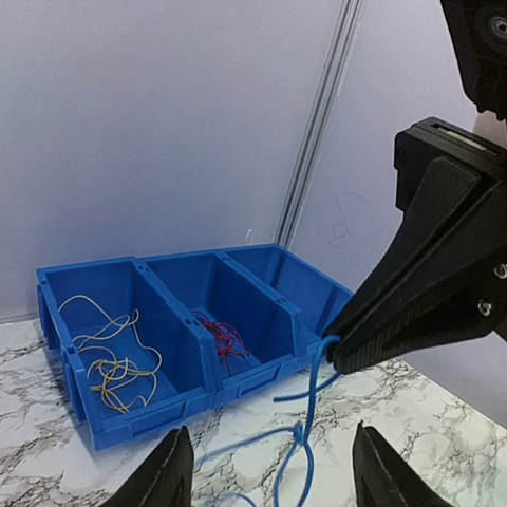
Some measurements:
**Question:** Suppose the fingertips of the gripper sit at the origin. Along the camera axes, x right, y down, z forward, where is the marble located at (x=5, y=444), in centimetres?
**Answer:** (-29.3, 15.0, 19.0)

